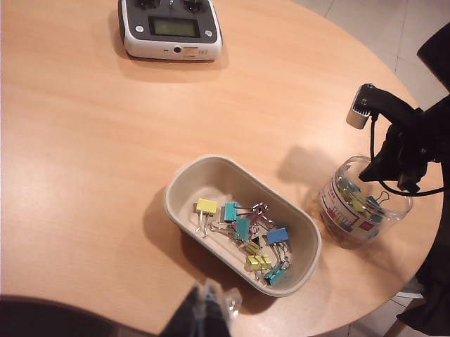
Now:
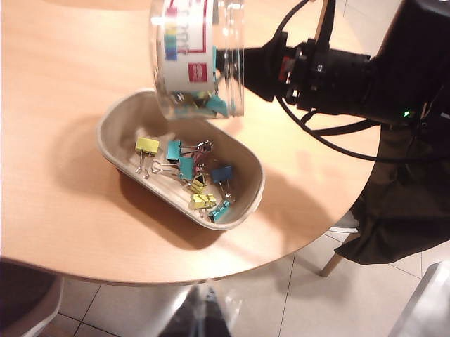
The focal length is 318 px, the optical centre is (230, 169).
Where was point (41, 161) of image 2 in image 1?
[115, 219]
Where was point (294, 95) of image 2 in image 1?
moved
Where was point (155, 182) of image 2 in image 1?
[213, 242]
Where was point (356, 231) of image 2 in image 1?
[420, 297]
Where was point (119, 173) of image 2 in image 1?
[181, 233]
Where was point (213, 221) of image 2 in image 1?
[269, 284]
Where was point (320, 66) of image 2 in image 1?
moved
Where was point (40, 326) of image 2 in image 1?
out of view
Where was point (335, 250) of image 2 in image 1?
[398, 316]
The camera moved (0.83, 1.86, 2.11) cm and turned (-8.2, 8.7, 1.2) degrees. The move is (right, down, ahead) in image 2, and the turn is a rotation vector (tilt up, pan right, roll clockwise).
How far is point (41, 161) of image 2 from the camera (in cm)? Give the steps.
Match in image 1: (115, 219)
Lens distortion: small
Without the rotation = (115, 219) rotated by (8.2, -8.7, -1.2) degrees = (59, 178)
Parallax in x = 59 - 41 = 18 px
Pixels from centre = 59 - 230 = -171 px
Depth = (focal length · move right - pixels from centre · move ahead) / parallax = (318 · 0.83 - (-171) · 2.11) / 18 = (263.94 - (-360.81)) / 18 = 624.75 / 18 = 34.7 cm
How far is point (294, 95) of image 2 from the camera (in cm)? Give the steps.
Match in image 1: it moved, so can't triangulate
Estimated depth ≈ 30.0 cm
